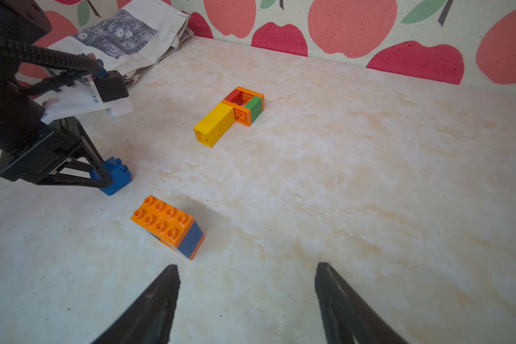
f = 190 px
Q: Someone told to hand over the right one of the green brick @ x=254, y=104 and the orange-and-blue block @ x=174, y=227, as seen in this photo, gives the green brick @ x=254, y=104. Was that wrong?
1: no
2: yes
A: 1: no
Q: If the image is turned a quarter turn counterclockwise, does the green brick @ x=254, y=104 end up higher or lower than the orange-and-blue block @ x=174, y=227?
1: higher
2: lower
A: 1: higher
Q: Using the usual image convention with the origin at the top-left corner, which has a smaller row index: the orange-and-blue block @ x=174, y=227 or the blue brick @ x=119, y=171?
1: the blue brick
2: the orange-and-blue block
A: 1: the blue brick
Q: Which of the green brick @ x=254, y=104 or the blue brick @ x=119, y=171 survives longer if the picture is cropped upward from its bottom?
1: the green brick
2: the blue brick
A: 1: the green brick
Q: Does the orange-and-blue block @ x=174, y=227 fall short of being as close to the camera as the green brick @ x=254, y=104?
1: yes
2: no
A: 2: no
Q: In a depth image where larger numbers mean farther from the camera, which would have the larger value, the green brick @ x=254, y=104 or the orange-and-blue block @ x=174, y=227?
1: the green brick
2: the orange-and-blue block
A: 1: the green brick
